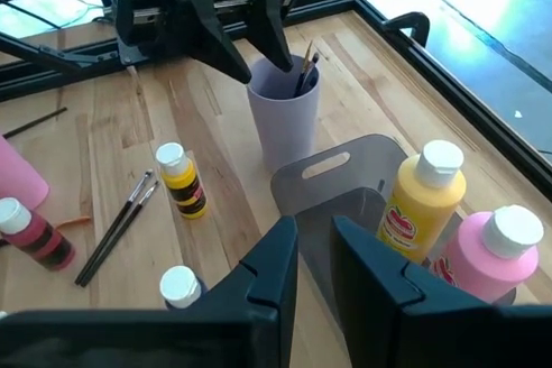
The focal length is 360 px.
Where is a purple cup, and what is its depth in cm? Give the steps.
Pixel: (284, 110)
Edge pixels: (253, 117), (317, 110)
Span in the image = sqrt((317 - 253)^2 + (117 - 110)^2) = 64 px
Actual span: about 6.6 cm
Depth = focal length * actual span / span in the image = 360 * 6.6 / 64 = 37.1 cm
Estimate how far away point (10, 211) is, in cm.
31.4
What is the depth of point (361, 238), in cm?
8.6
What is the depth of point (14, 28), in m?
0.684
